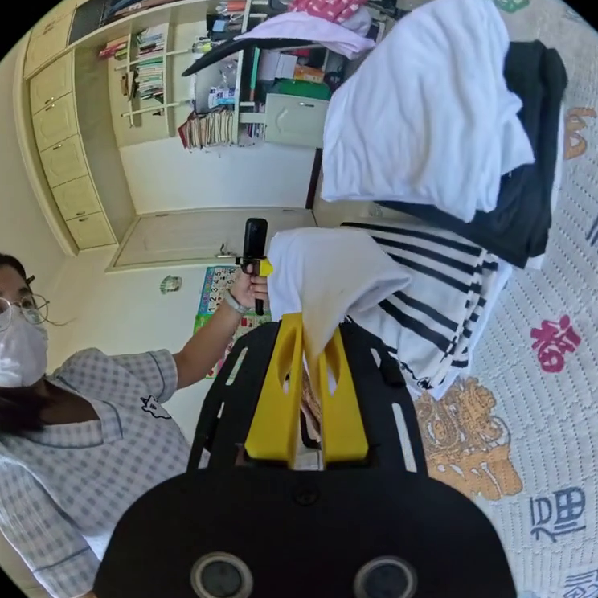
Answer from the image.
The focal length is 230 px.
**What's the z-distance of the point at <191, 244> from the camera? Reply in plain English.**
The point at <191, 244> is at a depth of 187.7 cm.

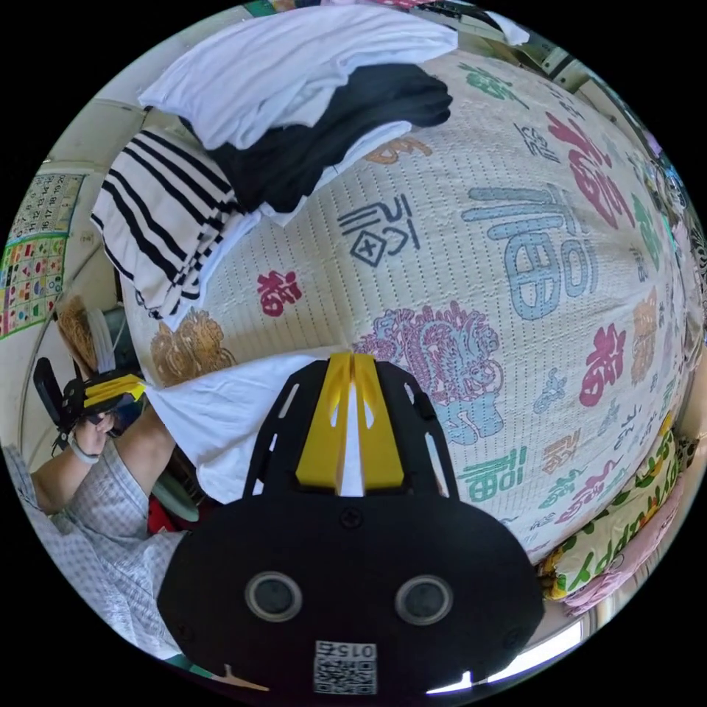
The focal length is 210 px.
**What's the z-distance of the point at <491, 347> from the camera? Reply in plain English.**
The point at <491, 347> is at a depth of 15.7 cm.

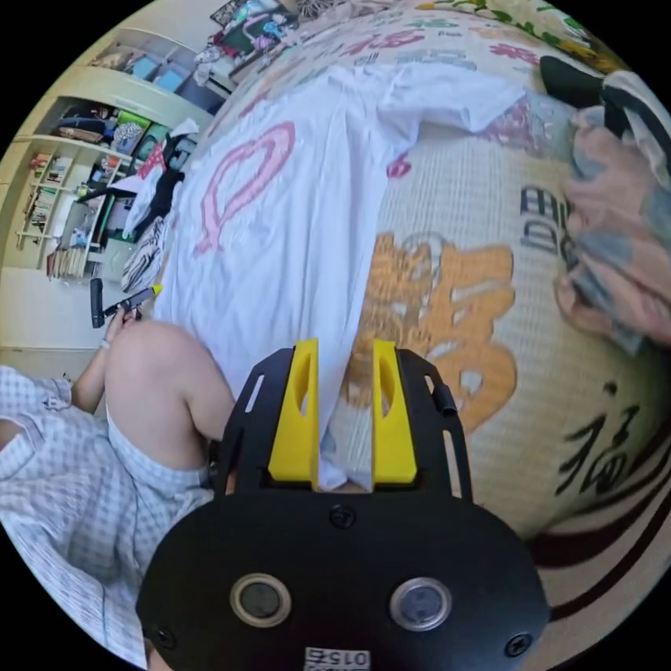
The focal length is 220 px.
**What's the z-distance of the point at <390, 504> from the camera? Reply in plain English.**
The point at <390, 504> is at a depth of 4.4 cm.

